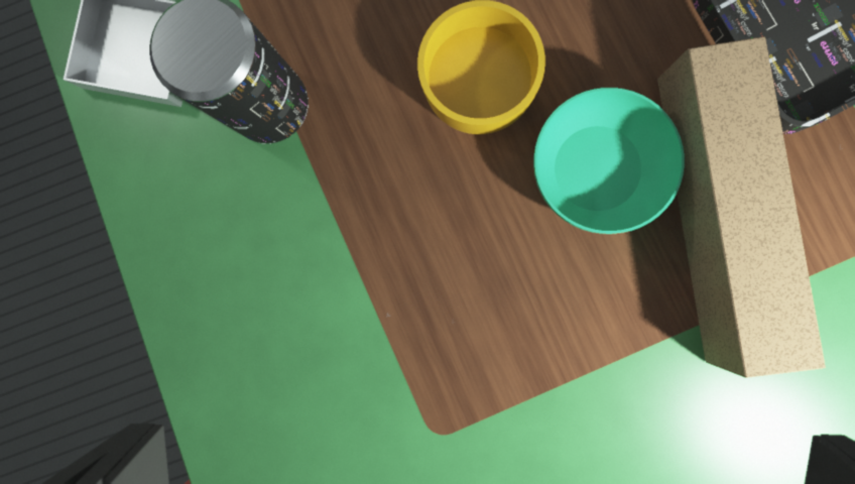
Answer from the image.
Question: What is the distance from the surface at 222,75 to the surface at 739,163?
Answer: roughly 33.5 cm

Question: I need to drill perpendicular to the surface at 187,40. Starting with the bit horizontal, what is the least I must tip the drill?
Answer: roughly 90°

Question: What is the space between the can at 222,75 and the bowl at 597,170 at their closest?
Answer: roughly 18.2 cm

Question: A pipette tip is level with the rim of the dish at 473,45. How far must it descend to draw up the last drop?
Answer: roughly 3.1 cm

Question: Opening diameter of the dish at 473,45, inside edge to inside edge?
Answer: roughly 8.4 cm

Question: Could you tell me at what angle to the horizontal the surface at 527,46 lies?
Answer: roughly 86°

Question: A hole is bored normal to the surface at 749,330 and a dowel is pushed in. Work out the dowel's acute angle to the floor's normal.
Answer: roughly 0°

